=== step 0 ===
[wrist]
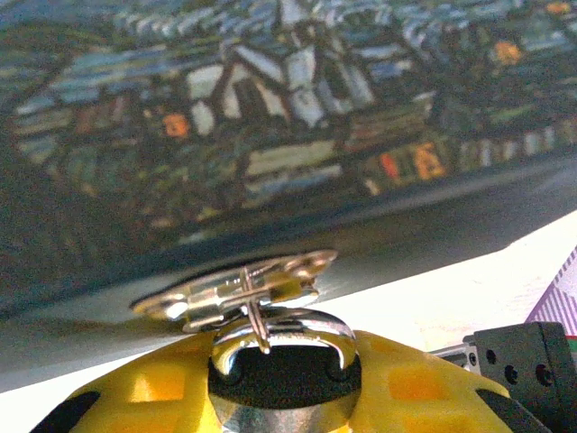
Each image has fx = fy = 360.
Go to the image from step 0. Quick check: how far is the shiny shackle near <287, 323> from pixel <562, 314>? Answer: Approximately 0.753 m.
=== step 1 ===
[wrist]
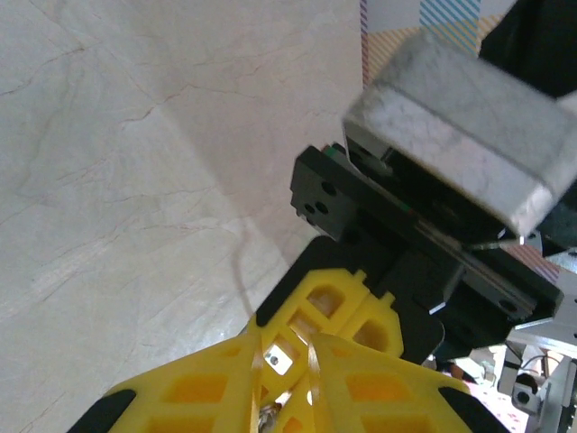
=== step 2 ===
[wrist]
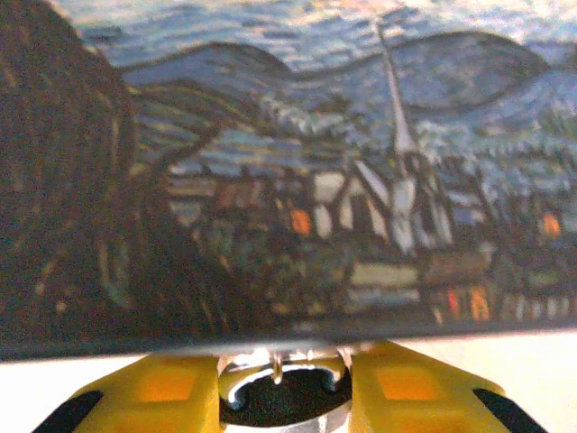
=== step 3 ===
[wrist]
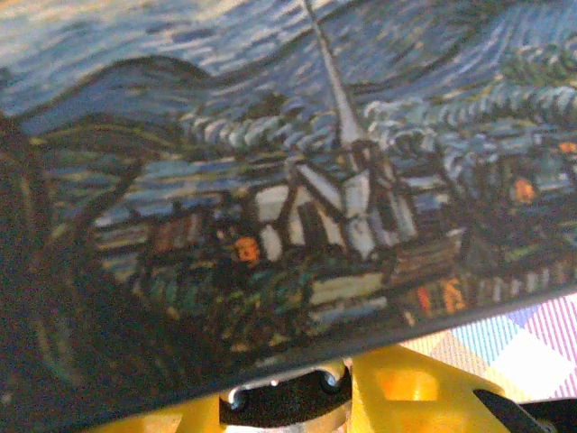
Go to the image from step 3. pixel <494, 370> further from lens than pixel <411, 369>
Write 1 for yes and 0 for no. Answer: 1
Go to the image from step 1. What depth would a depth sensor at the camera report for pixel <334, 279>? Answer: It's about 0.118 m away.
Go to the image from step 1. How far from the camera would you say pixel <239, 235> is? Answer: Close to 0.353 m.
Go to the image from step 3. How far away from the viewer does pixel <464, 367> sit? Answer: Depth: 0.654 m.
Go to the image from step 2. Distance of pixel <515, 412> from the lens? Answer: Pixel <515, 412> sits about 0.056 m away.
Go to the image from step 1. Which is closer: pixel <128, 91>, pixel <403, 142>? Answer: Pixel <403, 142> is closer to the camera.
